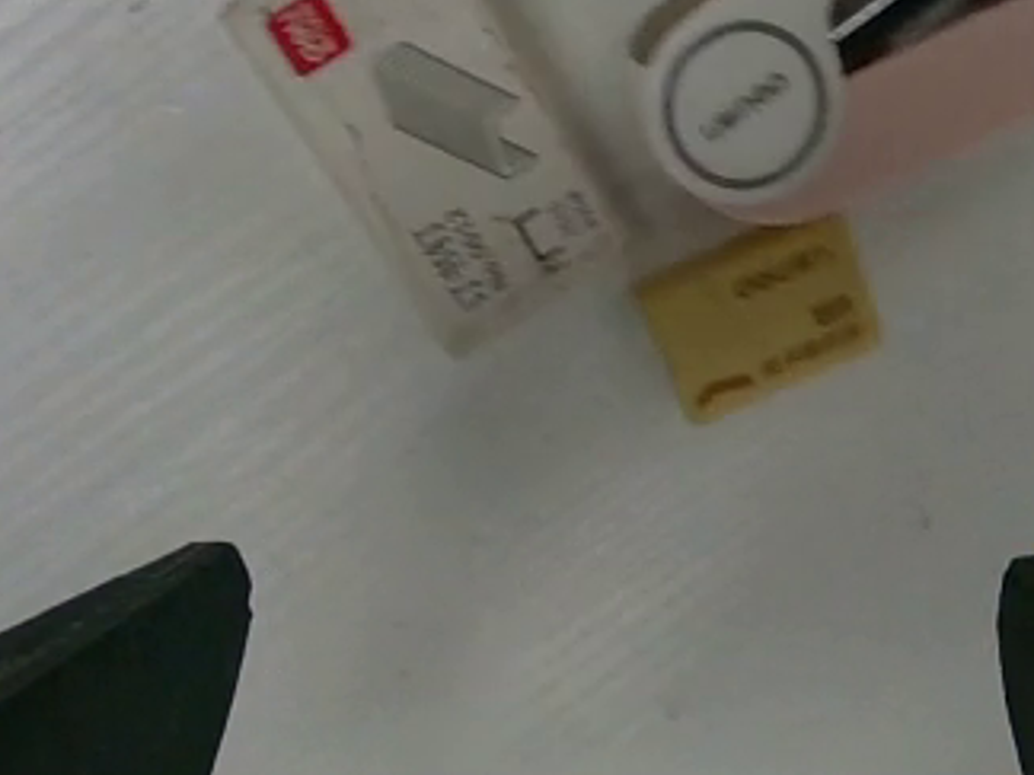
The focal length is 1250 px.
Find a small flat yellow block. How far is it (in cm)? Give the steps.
Position in the image: (764, 317)
Edges: (662, 356), (864, 268)
Span in the image = √((864 - 662)² + (356 - 268)²) = 220 px
Real span ≈ 3.2 cm
Depth = focal length · real span / span in the image = 1250 · 3.2 / 220 = 18.2 cm
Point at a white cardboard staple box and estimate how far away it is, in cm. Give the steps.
Position in the image: (422, 170)
Edges: (336, 185), (527, 63)
Span in the image = √((527 - 336)² + (185 - 63)²) = 227 px
Real span ≈ 2.9 cm
Depth = focal length · real span / span in the image = 1250 · 2.9 / 227 = 16.0 cm
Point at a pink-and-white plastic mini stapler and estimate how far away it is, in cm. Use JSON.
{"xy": [885, 49], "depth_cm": 16.2}
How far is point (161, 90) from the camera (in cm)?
16.9
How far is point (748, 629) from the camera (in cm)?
21.2
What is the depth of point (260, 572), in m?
0.196
